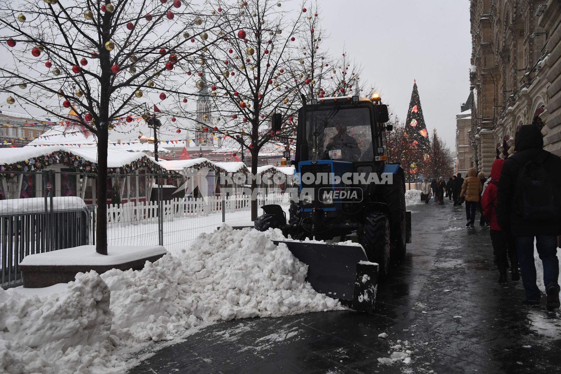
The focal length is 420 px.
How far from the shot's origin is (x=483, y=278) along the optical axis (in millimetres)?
6461

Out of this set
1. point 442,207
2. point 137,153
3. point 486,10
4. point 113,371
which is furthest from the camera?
point 486,10

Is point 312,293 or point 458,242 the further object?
point 458,242

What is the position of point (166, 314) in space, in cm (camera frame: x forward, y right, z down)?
(461, -124, 139)

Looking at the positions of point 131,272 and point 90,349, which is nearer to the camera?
point 90,349

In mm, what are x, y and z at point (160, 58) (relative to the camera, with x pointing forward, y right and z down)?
(6074, -1720, -1850)

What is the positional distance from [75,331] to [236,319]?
170 centimetres

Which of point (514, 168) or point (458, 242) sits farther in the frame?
point (458, 242)

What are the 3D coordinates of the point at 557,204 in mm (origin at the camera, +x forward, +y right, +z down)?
(4480, 2939, 191)

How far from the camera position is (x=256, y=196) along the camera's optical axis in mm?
12484

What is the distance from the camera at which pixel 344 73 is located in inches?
603

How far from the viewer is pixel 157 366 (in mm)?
3592

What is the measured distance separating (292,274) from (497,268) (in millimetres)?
3944

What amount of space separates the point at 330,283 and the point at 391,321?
0.89 meters

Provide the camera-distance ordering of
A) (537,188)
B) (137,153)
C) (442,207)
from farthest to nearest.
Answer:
1. (442,207)
2. (137,153)
3. (537,188)

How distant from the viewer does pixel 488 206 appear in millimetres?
6430

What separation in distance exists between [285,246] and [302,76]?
749 centimetres

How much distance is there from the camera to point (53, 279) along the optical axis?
5832 millimetres

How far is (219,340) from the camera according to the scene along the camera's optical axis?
414 centimetres

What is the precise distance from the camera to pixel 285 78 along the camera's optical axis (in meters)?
11.9

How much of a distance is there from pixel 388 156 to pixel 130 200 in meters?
5.96

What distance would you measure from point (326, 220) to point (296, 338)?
240 cm

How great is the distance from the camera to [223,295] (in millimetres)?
5059
